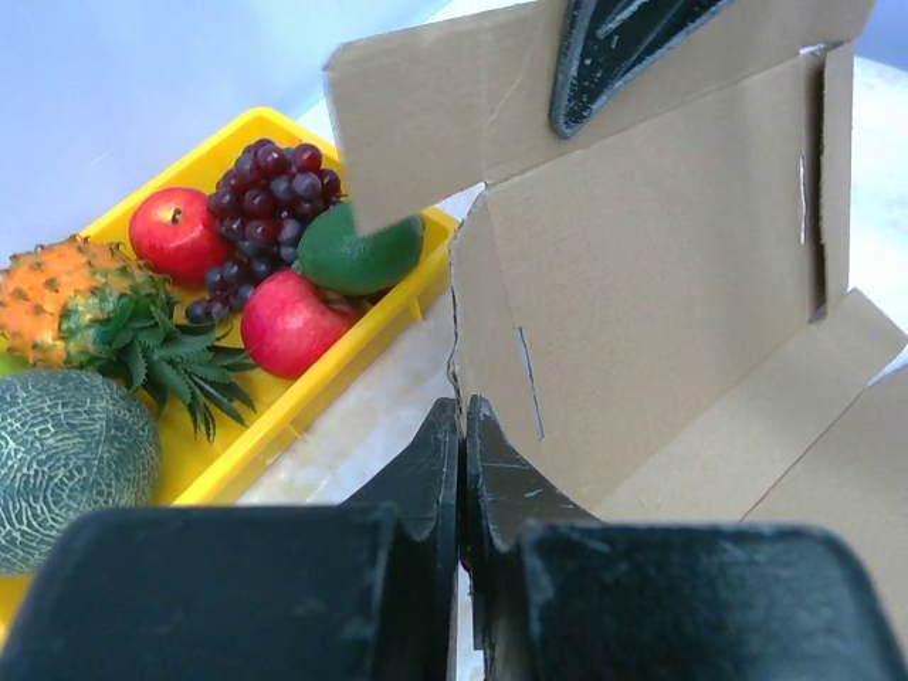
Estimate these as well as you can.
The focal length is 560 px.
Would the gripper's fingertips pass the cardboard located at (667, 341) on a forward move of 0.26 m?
Yes.
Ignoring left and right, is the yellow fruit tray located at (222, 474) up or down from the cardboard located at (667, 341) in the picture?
Down.
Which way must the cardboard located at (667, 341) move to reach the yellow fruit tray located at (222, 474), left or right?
Left.
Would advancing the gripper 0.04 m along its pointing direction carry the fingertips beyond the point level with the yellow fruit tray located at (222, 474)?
No.
